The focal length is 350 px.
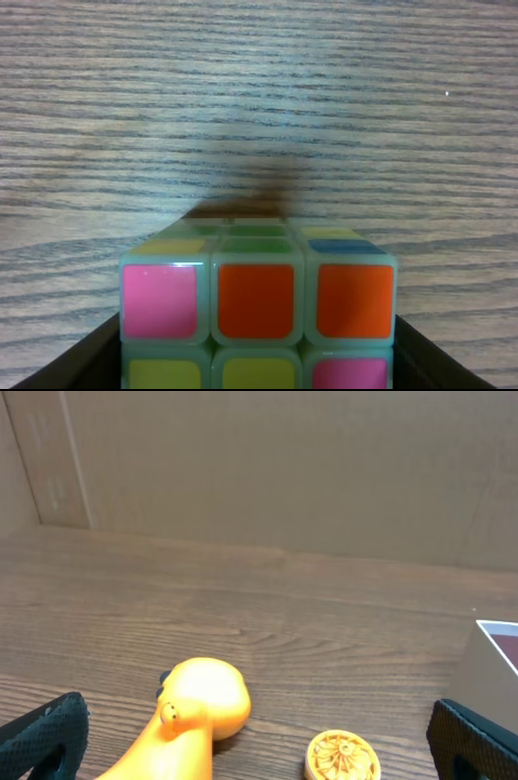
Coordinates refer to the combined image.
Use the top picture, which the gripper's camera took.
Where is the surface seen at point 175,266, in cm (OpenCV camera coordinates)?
(-1.6, 1.4, 6.8)

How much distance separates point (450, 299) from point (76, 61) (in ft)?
0.519

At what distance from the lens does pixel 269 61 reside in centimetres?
12.1

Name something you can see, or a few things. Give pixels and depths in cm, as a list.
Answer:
- colour cube [258, 299]: 6.8 cm

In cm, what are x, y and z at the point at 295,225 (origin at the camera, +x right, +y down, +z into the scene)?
(1.2, 1.0, 11.9)

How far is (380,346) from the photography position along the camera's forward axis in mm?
70

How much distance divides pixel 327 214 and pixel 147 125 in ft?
0.232

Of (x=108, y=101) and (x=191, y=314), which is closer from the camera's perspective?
(x=191, y=314)

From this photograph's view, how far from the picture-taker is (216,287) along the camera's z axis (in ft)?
0.223

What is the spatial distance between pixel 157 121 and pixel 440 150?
0.100 m

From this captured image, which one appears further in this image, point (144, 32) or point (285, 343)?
point (144, 32)

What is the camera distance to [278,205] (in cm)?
12.5

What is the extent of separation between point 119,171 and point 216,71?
0.049 meters

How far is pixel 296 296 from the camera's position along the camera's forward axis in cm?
6.9

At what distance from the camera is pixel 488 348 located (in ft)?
0.429

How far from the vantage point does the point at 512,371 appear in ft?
0.432

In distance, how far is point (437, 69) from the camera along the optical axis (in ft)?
0.405

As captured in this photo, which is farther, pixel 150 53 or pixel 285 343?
pixel 150 53
